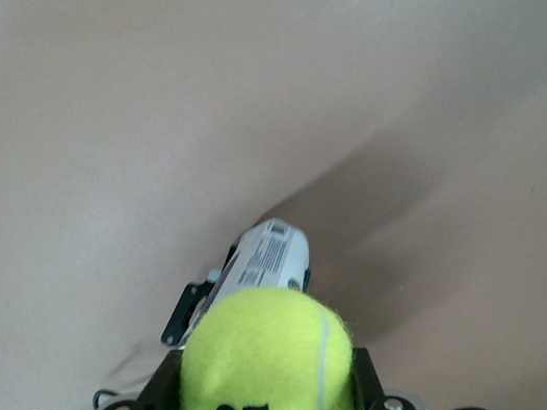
**Please verify whether the lens is less than 80mm from the tennis ball seen at (x=268, y=366). Answer yes or no.**
no

**what's the real distance the spot at (x=387, y=293) to the tennis ball seen at (x=268, y=366)
(Unit: mm) Number only.**
327

**Of the two, the spot at (x=409, y=105) and the spot at (x=55, y=181), which one is farther back?**
spot at (x=55, y=181)

**For the spot at (x=225, y=14) and the spot at (x=81, y=398), which is farther from the camera?**
spot at (x=81, y=398)

**From the camera's point of view, is the spot at (x=387, y=293) more than 200mm away? Answer yes or no.**
yes

